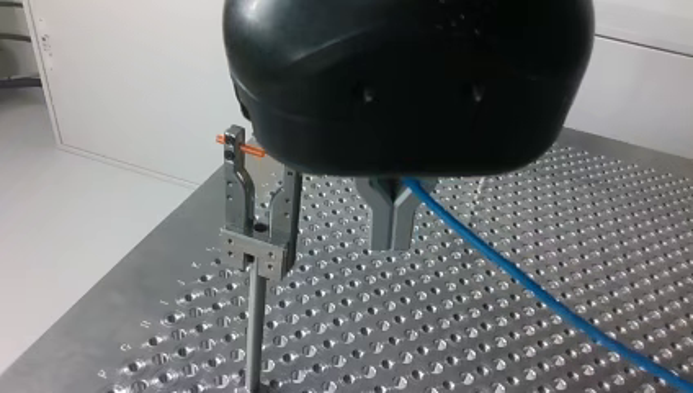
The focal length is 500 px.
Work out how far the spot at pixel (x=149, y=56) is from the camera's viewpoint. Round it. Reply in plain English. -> About 4 ft from the camera.
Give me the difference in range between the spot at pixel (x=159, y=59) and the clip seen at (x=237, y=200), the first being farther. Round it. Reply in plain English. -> Depth difference is 4 ft.
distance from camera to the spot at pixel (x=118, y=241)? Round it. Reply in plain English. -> Looks like 4 ft.
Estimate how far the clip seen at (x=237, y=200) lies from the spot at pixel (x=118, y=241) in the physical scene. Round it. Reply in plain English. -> Just about 4 ft.
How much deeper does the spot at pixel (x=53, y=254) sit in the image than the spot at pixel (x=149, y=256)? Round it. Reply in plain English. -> It's 3 ft deeper.
